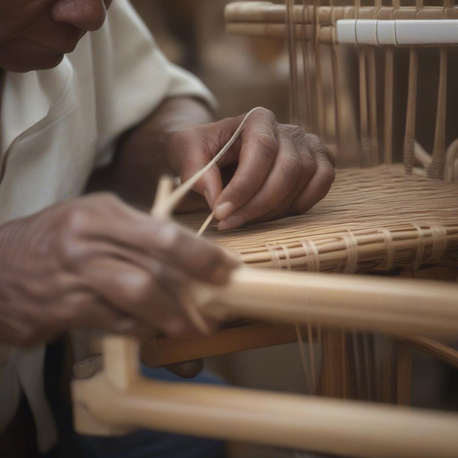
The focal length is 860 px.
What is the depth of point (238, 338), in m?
0.702
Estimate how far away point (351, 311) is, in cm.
51.5
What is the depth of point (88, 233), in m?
0.527
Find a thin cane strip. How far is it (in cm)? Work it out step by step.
Position in the image: (440, 121)
Opposite edges: (437, 178), (444, 48)
Size in pixels = √((444 - 437)² + (178 - 48)²) = 130 px
Real size ≈ 13.0 cm
Distance from the camera = focal length × real size / size in pixels = 860 × 13.0 / 130 = 86.0 cm
